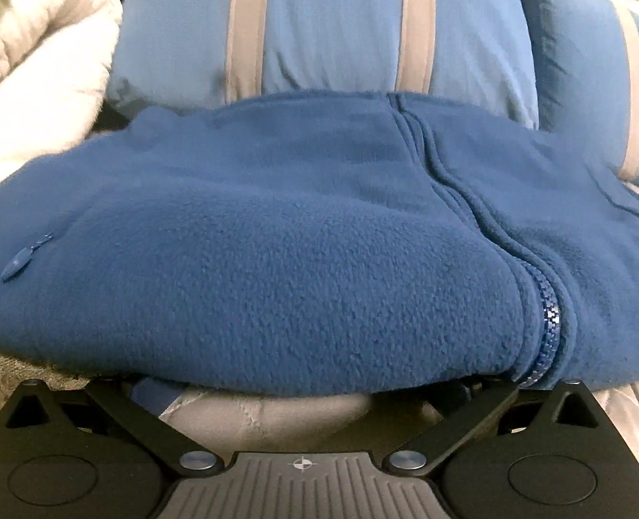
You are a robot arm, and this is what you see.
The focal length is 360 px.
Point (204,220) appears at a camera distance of 102 mm.
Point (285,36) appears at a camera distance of 341 mm.
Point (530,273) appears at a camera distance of 98 mm.
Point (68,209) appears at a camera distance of 112 mm.
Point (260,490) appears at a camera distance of 51 mm.
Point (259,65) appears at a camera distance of 348 mm.
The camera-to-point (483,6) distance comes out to 341 mm.
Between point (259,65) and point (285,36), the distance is 46 mm.
